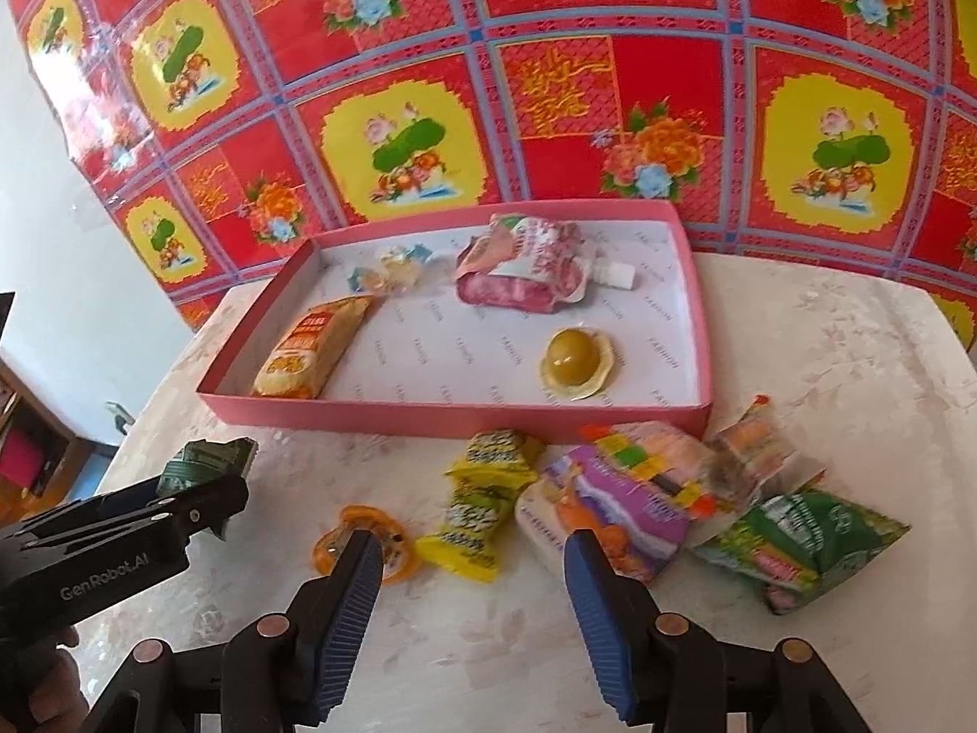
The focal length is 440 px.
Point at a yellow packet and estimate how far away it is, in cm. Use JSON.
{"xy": [501, 457], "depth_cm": 16.6}
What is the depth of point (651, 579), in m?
0.139
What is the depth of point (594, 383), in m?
0.203
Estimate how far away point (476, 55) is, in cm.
19.3
